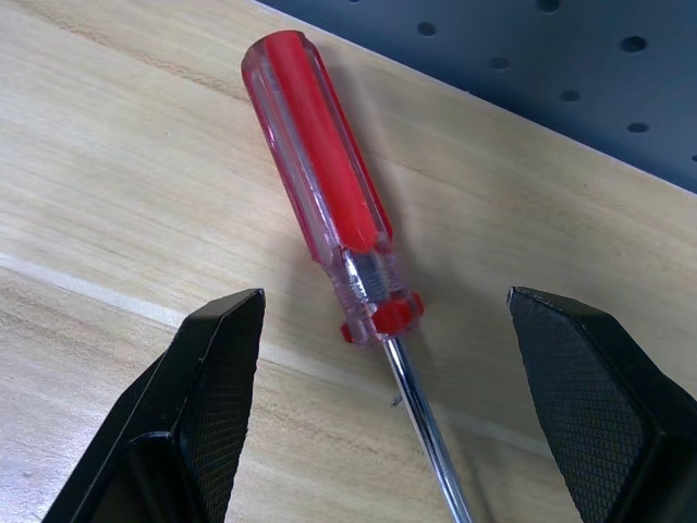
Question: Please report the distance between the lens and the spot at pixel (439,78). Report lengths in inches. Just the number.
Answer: 5.9

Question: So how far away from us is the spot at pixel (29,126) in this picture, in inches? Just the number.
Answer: 4.9

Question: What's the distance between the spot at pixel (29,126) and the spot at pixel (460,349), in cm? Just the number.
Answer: 14.2

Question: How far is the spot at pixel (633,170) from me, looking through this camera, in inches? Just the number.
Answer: 6.0

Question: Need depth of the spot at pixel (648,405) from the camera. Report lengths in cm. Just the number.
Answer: 6.0

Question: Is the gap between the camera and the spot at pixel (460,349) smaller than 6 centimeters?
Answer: No.

